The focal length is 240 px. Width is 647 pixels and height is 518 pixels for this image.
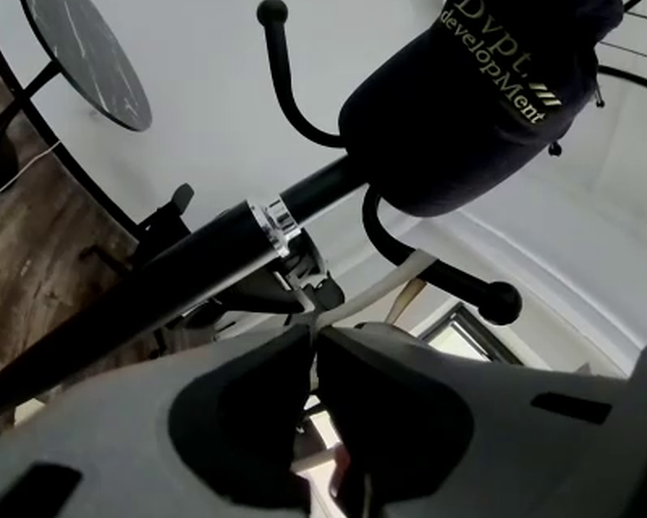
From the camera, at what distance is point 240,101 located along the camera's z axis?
1163 mm

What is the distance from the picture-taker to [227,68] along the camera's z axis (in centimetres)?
101.0

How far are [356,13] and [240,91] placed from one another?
93.6cm

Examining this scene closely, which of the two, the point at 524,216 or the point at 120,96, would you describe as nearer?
the point at 120,96

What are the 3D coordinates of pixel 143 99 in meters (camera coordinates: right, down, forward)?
(-0.792, -0.656, 0.755)

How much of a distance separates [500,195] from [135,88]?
2667 mm

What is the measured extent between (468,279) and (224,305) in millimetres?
980

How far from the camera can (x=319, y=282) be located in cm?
150.2

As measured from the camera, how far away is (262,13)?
0.104 meters

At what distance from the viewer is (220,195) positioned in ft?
4.969

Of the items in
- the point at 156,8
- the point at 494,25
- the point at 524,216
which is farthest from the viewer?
the point at 524,216

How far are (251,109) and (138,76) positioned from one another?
2.168 feet

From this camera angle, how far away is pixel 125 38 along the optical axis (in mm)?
662

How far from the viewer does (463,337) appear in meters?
1.811

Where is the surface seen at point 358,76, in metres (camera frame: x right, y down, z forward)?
(0.258, -1.249, 1.388)

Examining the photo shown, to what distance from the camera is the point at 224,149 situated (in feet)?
4.330

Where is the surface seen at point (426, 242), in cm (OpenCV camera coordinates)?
(85.7, -12.2, 197.0)

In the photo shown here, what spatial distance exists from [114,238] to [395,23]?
242.8 centimetres

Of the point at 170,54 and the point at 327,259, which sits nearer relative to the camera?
the point at 170,54

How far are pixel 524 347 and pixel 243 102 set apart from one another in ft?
8.068

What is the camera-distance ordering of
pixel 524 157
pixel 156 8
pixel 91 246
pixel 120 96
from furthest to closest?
pixel 91 246 > pixel 156 8 > pixel 120 96 > pixel 524 157

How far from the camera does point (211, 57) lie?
0.931 metres

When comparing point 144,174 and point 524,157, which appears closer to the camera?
point 524,157
